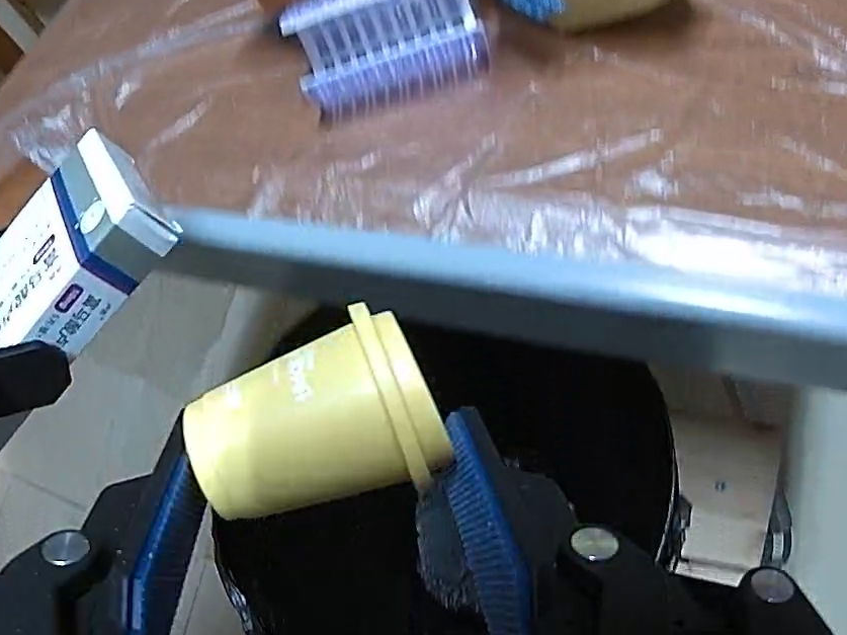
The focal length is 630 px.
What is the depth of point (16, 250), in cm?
15.8
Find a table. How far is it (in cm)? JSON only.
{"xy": [816, 84], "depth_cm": 15.4}
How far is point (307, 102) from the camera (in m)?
0.233
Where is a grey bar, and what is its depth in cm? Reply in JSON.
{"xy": [522, 282], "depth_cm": 14.9}
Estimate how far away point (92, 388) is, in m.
1.284
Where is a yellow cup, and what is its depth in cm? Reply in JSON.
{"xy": [312, 439], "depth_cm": 10.2}
